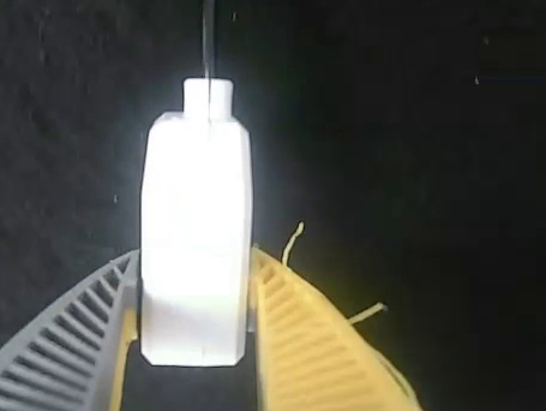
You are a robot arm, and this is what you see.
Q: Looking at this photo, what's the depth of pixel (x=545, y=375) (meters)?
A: Pixel (x=545, y=375) sits about 0.185 m away.
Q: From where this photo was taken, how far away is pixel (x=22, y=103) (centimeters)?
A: Depth: 15.3 cm.
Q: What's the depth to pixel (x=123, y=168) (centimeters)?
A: The depth is 16.0 cm.
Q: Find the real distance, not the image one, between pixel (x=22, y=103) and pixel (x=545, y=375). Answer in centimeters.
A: Best guess: 18.2 cm.
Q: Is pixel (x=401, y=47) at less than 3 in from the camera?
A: No.
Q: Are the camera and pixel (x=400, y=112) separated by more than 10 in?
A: No.
